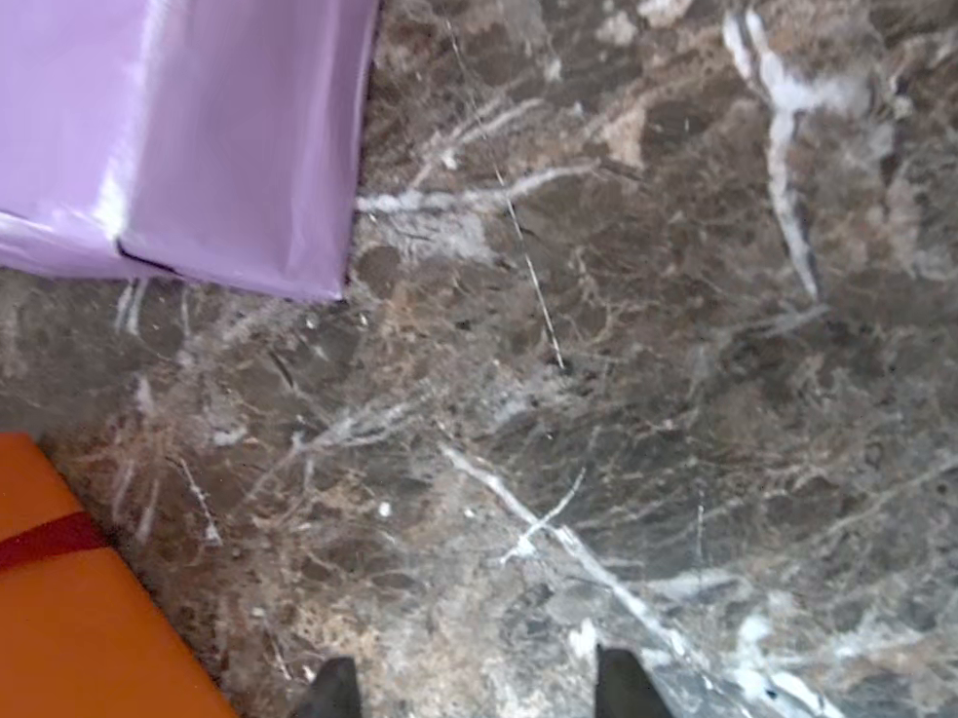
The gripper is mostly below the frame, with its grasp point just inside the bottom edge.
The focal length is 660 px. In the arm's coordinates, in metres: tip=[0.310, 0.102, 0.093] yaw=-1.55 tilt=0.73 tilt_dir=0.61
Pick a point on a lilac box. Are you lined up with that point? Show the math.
Lilac box: pixel (122, 18)
Spot straight below the gripper: (625, 563)
Offset right in the image ≈ -0.096 m
Offset up in the image ≈ 0.121 m
Image right, in the arm's axes = (cos(yaw), sin(yaw)) = (cos(-1.55), sin(-1.55)) = (0.021, -1.000)
Image up, in the arm's axes = (-sin(yaw), cos(yaw)) = (1.000, 0.021)
Move = offset right × image right + offset up × image up = -0.096 × (0.021, -1.000) + 0.121 × (1.000, 0.021) = (0.119, 0.099) m
New position = tip + move = (0.310, 0.102) + (0.119, 0.099) = (0.429, 0.201) m
Distance to move = √(0.119² + 0.099²) = 0.155 m
Lined up (within 0.02 m)? 0.155 ≥ 0.02, so no
